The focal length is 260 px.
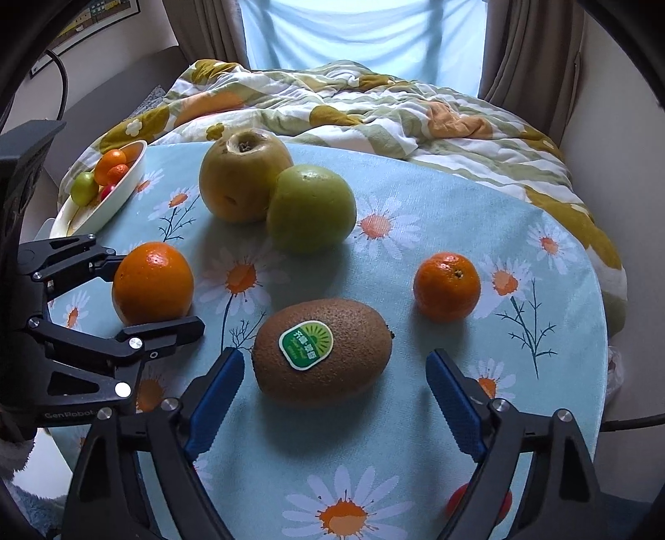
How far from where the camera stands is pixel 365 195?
0.617ft

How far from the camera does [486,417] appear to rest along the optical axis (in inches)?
2.46

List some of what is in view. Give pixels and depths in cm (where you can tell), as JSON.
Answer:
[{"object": "round table", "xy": [409, 429], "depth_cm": 10.8}, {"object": "small mandarin", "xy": [447, 287], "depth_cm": 11.5}, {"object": "yellow pear", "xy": [243, 181], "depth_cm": 14.2}, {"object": "brown kiwi", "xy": [322, 351], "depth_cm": 9.7}, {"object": "rumpled quilt", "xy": [374, 112]}, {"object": "green apple", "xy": [312, 208], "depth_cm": 12.7}]

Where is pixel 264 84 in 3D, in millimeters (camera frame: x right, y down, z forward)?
(-239, -697, 663)

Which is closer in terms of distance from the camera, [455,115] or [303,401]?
[303,401]

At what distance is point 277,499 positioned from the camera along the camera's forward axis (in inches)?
3.63

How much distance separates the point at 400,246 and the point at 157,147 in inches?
15.91

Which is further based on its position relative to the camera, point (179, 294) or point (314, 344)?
point (179, 294)

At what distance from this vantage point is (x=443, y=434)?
10.5 centimetres

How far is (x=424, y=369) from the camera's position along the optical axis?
0.403 ft

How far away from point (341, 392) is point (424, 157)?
586mm

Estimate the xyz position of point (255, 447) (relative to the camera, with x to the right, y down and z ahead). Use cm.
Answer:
(-4.0, 8.4, 10.8)

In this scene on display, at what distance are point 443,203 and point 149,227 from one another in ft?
0.869

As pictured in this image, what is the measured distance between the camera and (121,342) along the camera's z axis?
0.088 meters

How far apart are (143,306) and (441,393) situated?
150 millimetres

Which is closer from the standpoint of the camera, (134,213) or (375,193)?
(375,193)

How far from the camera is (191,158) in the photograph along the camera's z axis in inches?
9.85

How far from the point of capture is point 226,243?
0.174 m
